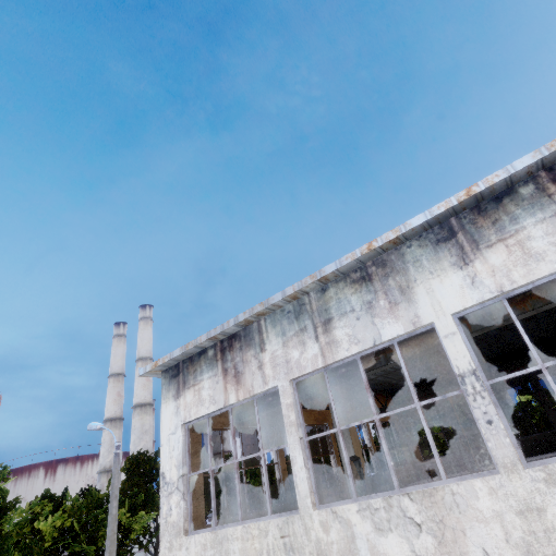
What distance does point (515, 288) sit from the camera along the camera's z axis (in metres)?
6.05

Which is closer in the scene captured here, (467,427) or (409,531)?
(409,531)

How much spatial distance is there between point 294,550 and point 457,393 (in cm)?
461

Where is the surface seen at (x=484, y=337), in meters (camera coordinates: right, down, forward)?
(10.50, 3.01, 17.18)

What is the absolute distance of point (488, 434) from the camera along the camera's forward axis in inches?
226

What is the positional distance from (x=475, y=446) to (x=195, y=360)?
26191 mm

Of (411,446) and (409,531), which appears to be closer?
(409,531)

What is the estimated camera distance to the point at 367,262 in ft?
26.7

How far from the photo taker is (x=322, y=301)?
28.5 ft

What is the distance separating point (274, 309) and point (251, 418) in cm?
570

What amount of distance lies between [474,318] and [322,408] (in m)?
10.7

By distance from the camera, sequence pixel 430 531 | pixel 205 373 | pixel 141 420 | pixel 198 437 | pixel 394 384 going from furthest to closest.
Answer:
pixel 141 420, pixel 394 384, pixel 198 437, pixel 205 373, pixel 430 531

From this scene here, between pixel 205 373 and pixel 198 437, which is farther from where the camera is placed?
pixel 198 437

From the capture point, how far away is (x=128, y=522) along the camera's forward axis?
22320 mm

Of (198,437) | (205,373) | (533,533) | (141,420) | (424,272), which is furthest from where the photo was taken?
(141,420)

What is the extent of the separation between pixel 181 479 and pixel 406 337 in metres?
7.33

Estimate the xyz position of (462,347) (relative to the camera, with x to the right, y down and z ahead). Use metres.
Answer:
(3.45, 1.28, 6.33)

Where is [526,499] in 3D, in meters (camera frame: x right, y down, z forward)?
(3.76, 3.35, 5.23)

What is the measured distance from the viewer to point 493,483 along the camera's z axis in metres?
5.54

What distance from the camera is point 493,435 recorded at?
5.70 m

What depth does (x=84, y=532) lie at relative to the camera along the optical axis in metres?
21.7

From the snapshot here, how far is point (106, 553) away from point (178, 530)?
7274 mm

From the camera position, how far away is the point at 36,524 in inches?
799
